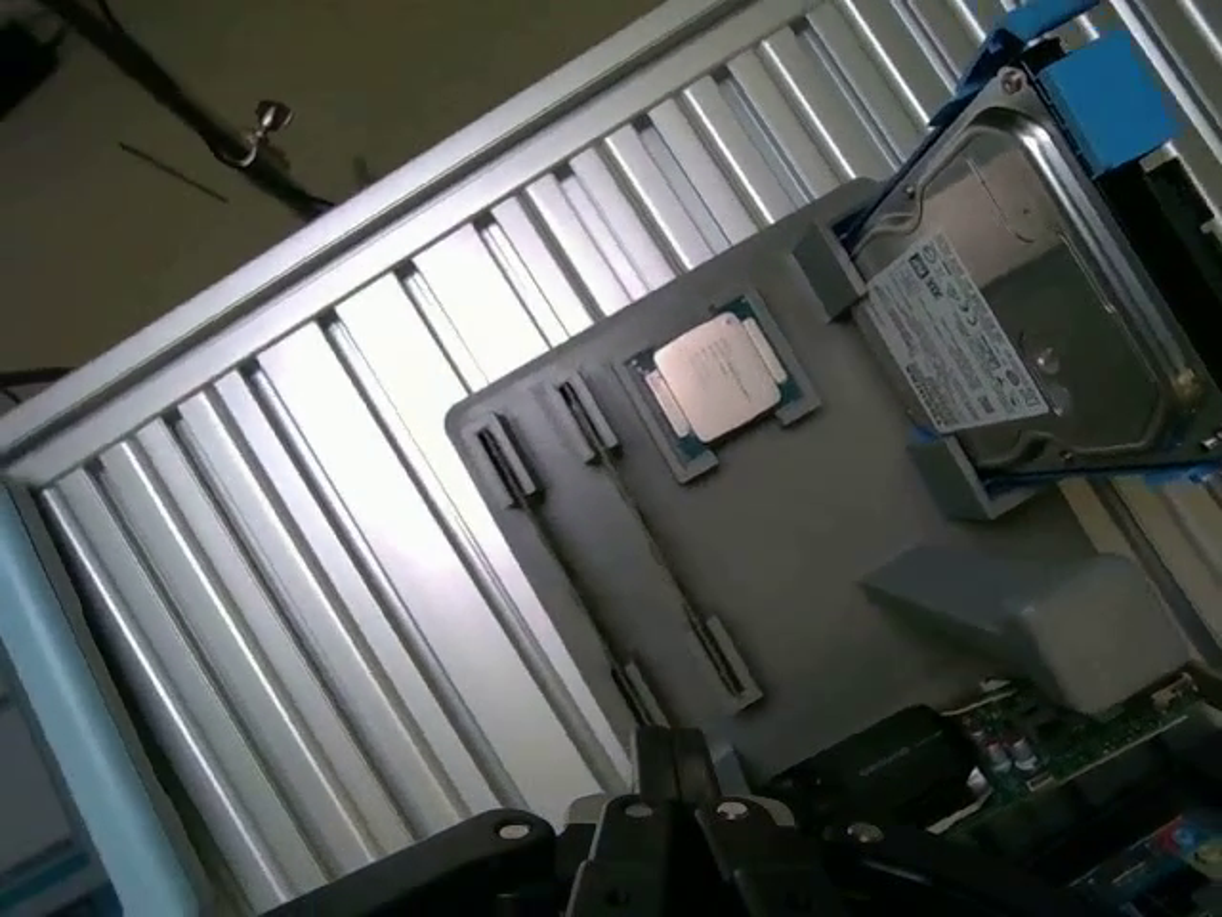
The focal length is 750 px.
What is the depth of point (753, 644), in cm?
30.4
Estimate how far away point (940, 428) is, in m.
0.280
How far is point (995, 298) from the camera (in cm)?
20.5
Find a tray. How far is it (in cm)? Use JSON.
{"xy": [802, 554], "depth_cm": 30.5}
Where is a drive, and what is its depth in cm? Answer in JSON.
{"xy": [1012, 323], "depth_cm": 20.4}
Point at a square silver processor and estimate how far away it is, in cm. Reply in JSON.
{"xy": [718, 373], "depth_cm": 29.6}
